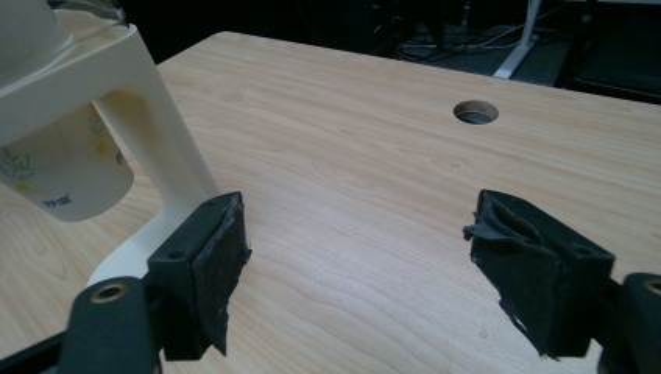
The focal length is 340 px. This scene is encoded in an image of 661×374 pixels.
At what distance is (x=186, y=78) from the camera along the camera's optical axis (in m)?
0.560

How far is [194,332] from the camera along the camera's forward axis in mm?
69

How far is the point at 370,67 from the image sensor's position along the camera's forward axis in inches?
19.52

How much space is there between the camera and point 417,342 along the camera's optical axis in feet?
0.742

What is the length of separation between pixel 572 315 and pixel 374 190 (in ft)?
0.857

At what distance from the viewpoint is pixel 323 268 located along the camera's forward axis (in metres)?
0.274

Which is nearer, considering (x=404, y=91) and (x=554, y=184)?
(x=554, y=184)

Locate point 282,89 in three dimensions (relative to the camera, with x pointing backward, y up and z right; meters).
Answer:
(-0.489, 0.140, -0.068)

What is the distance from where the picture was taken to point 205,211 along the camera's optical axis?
0.291 ft

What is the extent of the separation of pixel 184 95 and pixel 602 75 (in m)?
0.928

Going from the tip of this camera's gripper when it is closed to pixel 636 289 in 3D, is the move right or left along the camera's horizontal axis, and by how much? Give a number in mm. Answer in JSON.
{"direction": "right", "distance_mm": 45}

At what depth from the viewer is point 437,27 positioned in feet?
5.603

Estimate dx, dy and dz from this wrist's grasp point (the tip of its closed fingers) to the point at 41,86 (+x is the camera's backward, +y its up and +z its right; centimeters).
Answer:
(-3.3, 5.0, -13.3)

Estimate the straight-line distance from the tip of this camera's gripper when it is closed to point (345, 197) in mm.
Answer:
215

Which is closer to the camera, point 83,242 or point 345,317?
point 345,317

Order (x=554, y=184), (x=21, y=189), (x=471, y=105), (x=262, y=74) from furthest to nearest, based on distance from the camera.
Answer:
(x=262, y=74), (x=471, y=105), (x=554, y=184), (x=21, y=189)

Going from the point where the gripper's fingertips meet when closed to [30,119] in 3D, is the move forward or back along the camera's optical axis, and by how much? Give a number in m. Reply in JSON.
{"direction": "forward", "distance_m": 0.034}

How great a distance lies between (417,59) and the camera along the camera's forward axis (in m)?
1.796

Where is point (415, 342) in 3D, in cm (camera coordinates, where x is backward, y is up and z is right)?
(-22.6, -10.4, 5.7)

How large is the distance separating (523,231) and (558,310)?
0.062ft

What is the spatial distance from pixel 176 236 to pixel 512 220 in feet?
0.262

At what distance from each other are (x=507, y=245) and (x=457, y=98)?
36.9 centimetres

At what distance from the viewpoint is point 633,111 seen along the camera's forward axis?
1.157 feet

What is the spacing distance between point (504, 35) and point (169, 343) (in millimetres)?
2180

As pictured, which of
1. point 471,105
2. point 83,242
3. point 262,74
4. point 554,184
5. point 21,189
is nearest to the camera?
point 21,189

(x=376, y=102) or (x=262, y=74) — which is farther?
(x=262, y=74)

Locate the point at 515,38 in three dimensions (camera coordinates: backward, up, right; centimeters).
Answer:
(-181.5, 80.2, 100.0)
